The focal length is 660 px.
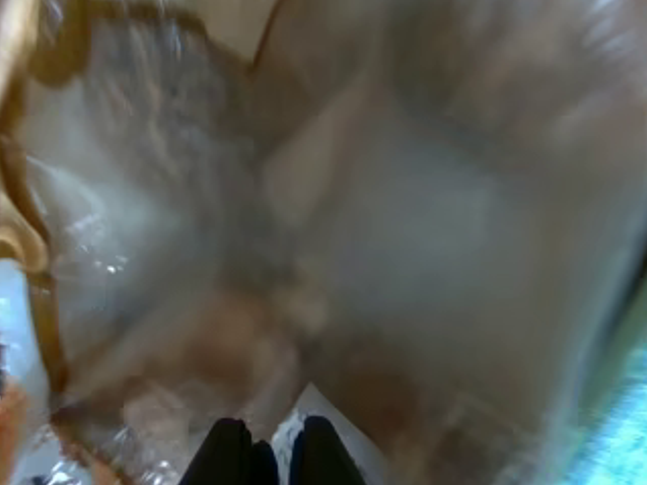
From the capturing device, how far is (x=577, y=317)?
12.2 centimetres

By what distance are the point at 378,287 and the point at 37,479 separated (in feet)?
0.236

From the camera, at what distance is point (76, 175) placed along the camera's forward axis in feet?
0.424

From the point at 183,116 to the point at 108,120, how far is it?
0.60 inches

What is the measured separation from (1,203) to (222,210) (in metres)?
0.046

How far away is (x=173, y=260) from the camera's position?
13.2 centimetres

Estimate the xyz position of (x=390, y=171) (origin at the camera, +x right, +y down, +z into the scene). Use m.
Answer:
(0.012, -0.013, 0.126)

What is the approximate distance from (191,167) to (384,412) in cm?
6.2

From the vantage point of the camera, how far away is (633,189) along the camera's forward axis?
0.117m

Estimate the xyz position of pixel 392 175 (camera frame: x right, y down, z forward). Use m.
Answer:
(0.013, -0.013, 0.126)

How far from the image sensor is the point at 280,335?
135 millimetres

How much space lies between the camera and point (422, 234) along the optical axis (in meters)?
0.128

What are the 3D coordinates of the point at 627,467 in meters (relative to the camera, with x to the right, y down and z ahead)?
(0.050, 0.037, 0.115)

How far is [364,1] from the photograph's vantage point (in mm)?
119

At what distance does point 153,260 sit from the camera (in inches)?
5.20

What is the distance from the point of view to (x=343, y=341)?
13.4 centimetres

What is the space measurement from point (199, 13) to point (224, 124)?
0.021 meters

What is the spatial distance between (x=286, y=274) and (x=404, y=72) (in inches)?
1.78
